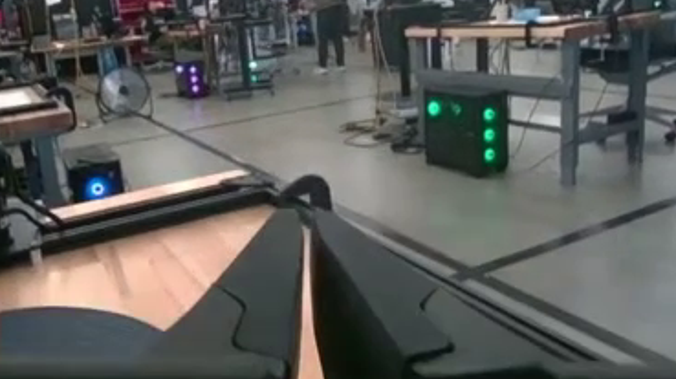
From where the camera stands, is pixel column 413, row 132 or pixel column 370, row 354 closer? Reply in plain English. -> Pixel column 370, row 354 is the nearer one.
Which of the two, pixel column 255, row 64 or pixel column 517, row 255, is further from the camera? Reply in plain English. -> My answer is pixel column 255, row 64.
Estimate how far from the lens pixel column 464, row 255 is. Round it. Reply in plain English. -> Pixel column 464, row 255 sits about 257 cm away.
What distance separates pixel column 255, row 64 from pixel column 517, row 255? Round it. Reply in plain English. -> They're about 354 cm apart.
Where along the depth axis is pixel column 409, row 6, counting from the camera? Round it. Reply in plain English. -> Around 377 cm.
